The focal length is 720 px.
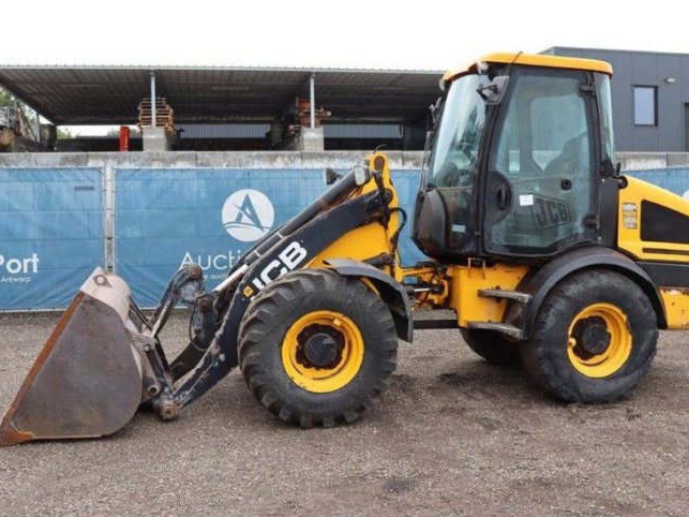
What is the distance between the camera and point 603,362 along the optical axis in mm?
5536

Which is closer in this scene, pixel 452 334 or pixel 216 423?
pixel 216 423

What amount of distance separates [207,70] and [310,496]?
1862 cm

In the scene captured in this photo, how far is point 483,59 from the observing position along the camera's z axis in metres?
5.31

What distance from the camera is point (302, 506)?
3785 millimetres

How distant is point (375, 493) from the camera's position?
12.9 ft

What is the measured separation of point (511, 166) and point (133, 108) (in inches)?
966

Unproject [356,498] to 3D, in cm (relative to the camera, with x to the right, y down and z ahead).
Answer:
(6, 128, 388)

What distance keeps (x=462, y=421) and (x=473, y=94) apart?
8.03ft

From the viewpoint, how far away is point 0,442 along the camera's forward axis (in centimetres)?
466

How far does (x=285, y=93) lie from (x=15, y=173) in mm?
15782

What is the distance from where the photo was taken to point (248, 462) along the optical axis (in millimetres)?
4383

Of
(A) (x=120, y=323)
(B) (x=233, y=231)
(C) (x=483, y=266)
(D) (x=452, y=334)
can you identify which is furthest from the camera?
(B) (x=233, y=231)

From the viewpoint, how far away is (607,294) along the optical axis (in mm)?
5366

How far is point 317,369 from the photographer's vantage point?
5.00 metres

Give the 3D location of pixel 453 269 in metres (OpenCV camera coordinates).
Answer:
(0.88, 0.09, 5.76)

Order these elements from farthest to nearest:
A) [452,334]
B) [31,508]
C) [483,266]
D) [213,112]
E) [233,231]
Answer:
[213,112], [233,231], [452,334], [483,266], [31,508]

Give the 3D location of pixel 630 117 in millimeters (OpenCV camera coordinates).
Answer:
(11387, -5606, 28112)

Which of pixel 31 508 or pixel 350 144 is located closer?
pixel 31 508

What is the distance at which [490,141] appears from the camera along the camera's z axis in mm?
5293

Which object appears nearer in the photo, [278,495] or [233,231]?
[278,495]

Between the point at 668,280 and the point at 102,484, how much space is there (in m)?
4.42

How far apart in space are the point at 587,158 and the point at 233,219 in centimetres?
587
